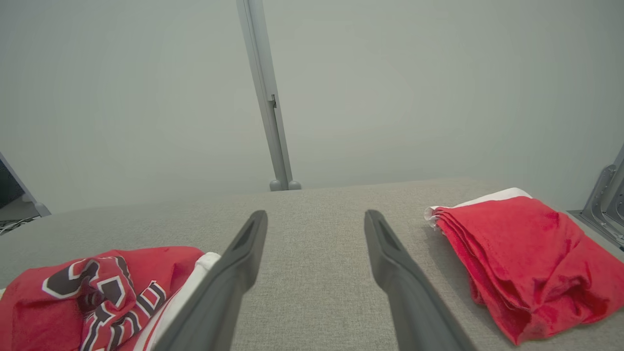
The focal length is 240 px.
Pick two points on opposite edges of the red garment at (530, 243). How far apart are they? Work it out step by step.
Real span ≈ 13.9 cm
Edge pixels: (509, 199), (570, 327)
Span in the image = √((570 − 509)² + (327 − 199)²) = 142 px
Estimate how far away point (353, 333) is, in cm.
20.5
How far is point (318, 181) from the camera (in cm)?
77.7
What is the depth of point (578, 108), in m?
0.596
